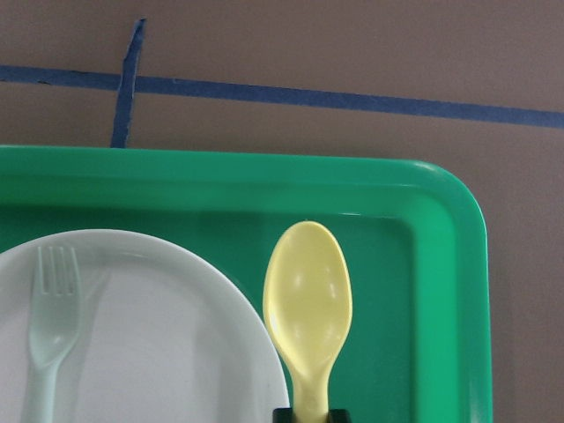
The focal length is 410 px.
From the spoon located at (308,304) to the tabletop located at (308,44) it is 0.16 m.
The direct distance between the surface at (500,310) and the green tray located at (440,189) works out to 0.08 m.
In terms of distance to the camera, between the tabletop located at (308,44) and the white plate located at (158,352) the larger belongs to the tabletop.
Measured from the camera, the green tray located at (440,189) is 0.20 m away.
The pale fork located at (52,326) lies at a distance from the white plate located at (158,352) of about 0.05 m.
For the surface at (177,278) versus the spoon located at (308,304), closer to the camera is the spoon located at (308,304).
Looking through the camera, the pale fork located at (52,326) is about 0.20 m away.
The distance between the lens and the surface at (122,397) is 0.20 m.
